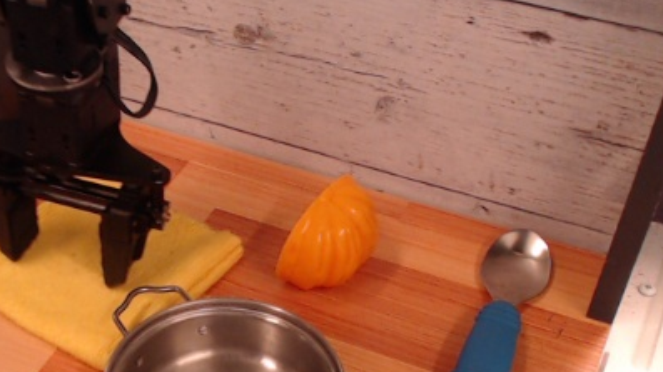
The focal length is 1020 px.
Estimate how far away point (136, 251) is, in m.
0.498
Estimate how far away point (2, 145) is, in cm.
46.1
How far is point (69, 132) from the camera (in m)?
0.438
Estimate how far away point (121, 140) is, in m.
0.465
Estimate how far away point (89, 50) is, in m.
0.427
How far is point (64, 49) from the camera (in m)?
0.411
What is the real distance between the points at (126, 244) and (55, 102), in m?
0.072
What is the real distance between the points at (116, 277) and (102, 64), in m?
0.100
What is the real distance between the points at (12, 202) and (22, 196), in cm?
1.2
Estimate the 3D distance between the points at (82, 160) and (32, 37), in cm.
6.1
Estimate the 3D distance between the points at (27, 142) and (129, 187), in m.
0.049
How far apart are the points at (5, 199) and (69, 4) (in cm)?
11.3
